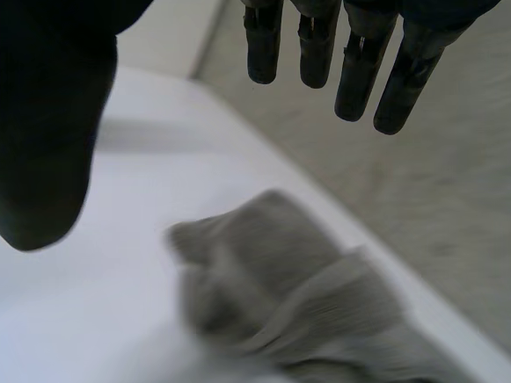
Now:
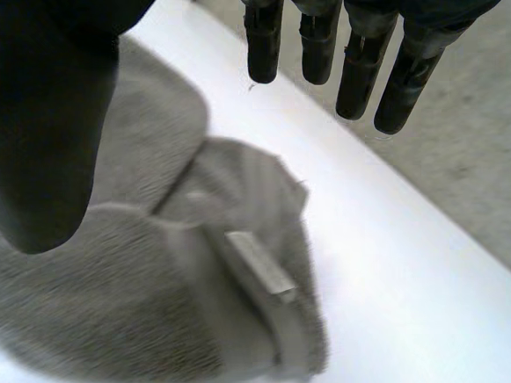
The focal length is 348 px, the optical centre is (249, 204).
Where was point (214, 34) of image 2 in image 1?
[211, 112]
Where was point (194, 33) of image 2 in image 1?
[193, 114]
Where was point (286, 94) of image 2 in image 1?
[278, 170]
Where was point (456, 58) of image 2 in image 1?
[433, 144]
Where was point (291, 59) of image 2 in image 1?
[283, 135]
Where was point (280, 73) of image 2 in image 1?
[273, 147]
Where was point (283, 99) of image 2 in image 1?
[275, 177]
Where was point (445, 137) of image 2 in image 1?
[428, 215]
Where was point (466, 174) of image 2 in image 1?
[450, 251]
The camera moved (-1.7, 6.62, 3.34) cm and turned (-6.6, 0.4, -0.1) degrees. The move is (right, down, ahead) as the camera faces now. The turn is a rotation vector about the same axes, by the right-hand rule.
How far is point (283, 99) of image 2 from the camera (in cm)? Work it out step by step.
In image 1: (275, 177)
Lens distortion: small
With the camera's turn undone = (275, 177) rotated by (6.6, -0.4, 0.1) degrees = (273, 136)
Disparity in y = 136 - 99 = 37 px
Pixels from centre = 136 - 204 = -68 px
Depth = (focal length × move down - pixels from centre × move ahead) / disparity = (348 × 6.62 - (-68) × 3.34) / 37 = (2303.76 - (-227.12)) / 37 = 2530.88 / 37 = 68.4 cm
